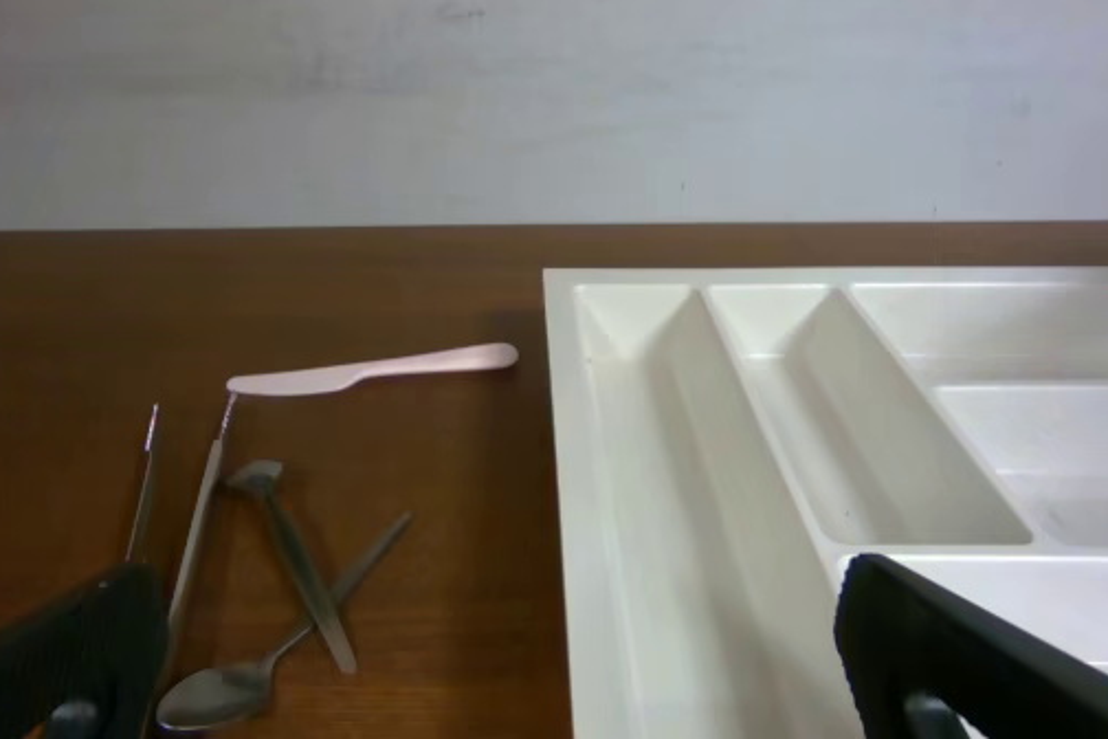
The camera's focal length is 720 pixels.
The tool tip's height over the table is 169 millimeters.
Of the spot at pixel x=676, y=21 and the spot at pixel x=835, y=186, the spot at pixel x=835, y=186 is lower.
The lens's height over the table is 248 millimeters.
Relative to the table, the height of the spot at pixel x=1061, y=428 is 25 millimeters.
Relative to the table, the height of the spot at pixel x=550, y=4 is 175 millimeters.
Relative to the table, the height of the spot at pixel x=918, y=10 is 169 millimeters.
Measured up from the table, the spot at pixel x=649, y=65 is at 131 millimeters.
